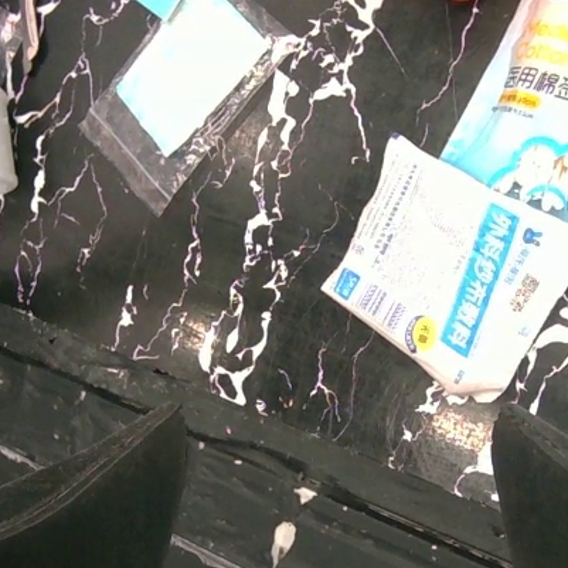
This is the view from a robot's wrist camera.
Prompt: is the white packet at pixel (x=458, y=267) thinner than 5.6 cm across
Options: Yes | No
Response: No

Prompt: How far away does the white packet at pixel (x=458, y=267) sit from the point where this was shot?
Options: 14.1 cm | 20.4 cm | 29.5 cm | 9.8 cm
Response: 29.5 cm

